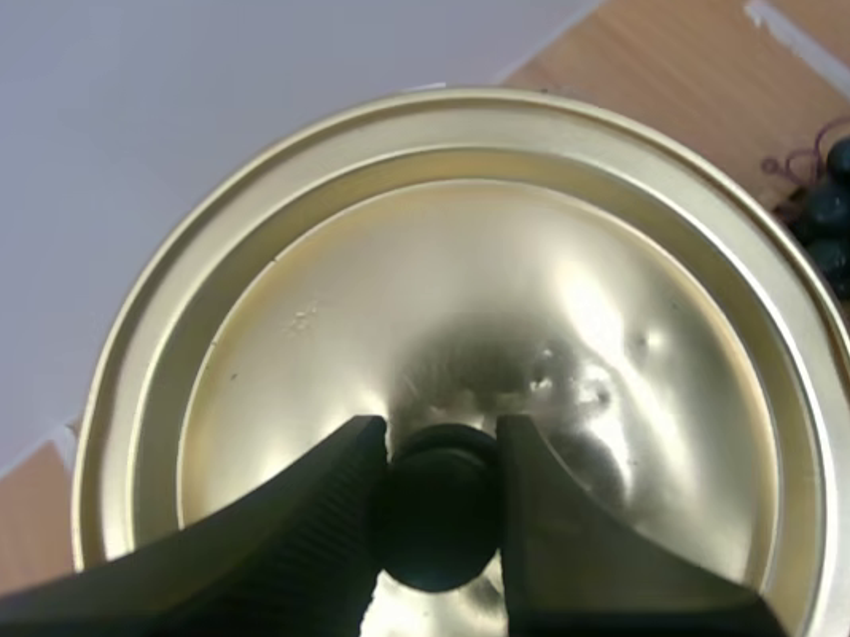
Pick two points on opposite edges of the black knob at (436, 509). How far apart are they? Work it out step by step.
Actual size ≈ 3.1 cm
Opposite edges: (436, 425), (436, 591)
Size in pixels = 591 − 425 = 166 px
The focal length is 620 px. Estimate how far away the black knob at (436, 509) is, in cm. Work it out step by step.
Distance from the camera = focal length × actual size ÷ size in pixels = 620 × 3.1 ÷ 166 = 11.6 cm
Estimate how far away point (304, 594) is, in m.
0.079
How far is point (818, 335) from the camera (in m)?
0.125
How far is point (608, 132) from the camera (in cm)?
13.2
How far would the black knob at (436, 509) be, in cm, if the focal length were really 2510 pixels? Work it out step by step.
Distance from the camera = focal length × actual size ÷ size in pixels = 2510 × 3.1 ÷ 166 = 46.9 cm
